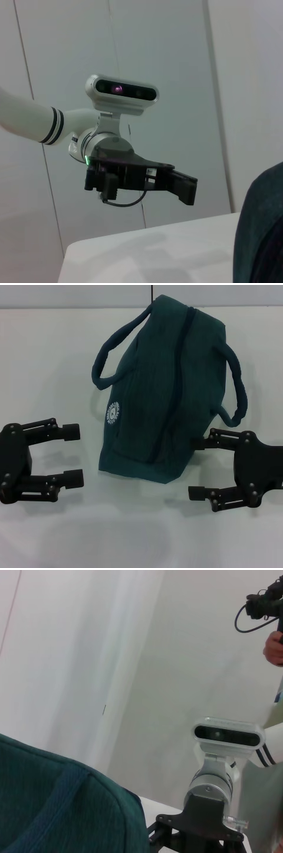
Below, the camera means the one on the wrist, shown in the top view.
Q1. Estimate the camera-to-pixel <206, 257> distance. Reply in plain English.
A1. Somewhere near 0.59 m.

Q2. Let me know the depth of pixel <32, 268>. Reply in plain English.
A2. 1.53 m from the camera.

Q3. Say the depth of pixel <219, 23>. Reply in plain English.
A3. Estimated at 1.29 m.

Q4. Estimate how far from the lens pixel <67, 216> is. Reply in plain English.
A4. Close to 1.50 m.

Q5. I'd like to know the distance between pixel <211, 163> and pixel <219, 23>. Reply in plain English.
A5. Roughly 0.54 m.

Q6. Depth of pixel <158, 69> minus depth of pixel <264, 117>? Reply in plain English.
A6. 0.40 m behind.

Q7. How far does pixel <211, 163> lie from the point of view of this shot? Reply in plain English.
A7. Approximately 1.45 m.

